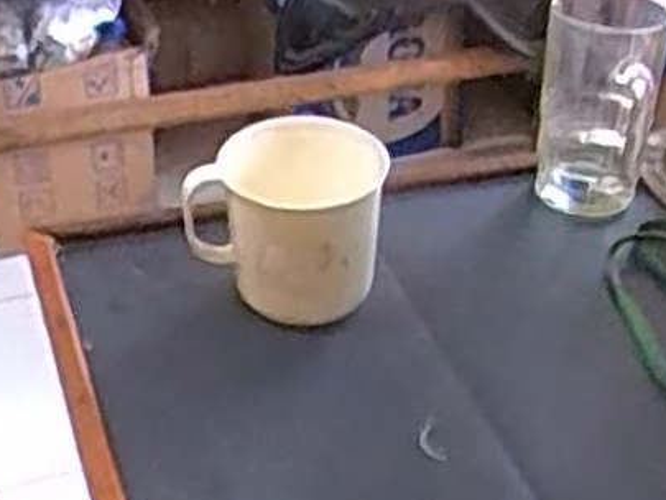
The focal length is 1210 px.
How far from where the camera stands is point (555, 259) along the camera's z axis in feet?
2.43

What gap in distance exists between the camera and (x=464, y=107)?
75.11 inches

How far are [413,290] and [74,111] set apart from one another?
1.13 m

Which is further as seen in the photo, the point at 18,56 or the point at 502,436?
the point at 18,56

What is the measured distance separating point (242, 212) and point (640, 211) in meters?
0.27

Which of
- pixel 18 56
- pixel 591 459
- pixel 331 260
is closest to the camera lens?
pixel 591 459

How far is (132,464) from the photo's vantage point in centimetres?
59.5

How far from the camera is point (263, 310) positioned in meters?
0.69

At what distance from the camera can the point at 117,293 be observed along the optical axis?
2.321 ft

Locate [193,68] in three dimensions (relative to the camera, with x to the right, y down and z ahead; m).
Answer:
(-0.236, -0.306, 2.085)

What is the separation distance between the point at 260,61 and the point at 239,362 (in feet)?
4.65

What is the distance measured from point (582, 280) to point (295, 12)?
132.1 centimetres

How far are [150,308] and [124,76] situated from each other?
112.4 cm

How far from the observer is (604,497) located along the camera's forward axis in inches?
22.36

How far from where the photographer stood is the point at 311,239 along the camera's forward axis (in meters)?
0.64

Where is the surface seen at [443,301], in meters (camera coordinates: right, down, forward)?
(0.064, 0.030, 0.700)

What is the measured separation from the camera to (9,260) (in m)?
1.80

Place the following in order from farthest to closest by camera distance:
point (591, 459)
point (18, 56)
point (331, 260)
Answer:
1. point (18, 56)
2. point (331, 260)
3. point (591, 459)

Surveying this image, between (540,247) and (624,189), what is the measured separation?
2.79 inches

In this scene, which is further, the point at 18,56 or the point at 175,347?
the point at 18,56

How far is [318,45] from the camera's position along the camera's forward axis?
75.91 inches

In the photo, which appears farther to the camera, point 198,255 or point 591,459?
point 198,255

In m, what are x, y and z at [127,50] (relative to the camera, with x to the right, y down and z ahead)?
(-0.293, -0.284, 1.766)
